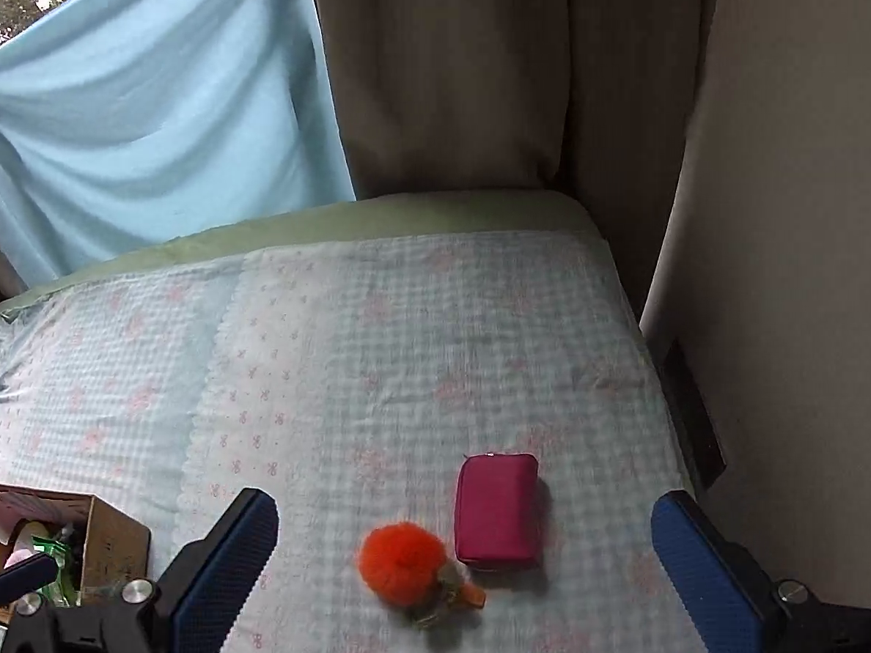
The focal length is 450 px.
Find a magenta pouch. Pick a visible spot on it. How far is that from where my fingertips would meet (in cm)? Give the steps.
Where the fingertips would meet: pixel (464, 492), depth ≈ 12.9 cm
Magenta pouch: pixel (497, 508), depth ≈ 35.8 cm
Ahead = object depth − fingertip depth = 35.8 − 12.9 = 22.9 cm
Right of the fingertips ≈ 2.9 cm
Down from the fingertips ≈ 7.9 cm
Total distance = √(ahead² + right² + down²) = √(22.9² + 2.9² + 7.9²) = 24.4 cm
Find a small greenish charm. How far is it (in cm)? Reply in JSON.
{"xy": [453, 593], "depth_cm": 33.2}
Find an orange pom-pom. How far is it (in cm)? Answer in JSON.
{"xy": [399, 560], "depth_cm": 33.0}
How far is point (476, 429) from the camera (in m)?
0.454
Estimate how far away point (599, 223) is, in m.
0.742
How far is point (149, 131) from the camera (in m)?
0.732
